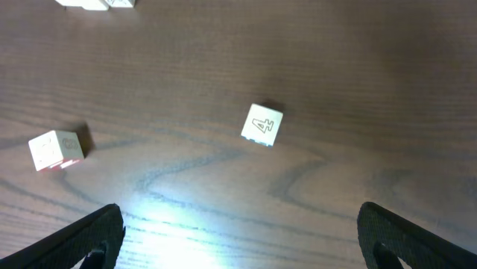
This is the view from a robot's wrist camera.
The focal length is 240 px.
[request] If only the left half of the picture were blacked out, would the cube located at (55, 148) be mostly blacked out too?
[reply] yes
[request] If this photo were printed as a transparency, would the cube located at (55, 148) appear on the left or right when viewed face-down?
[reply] right
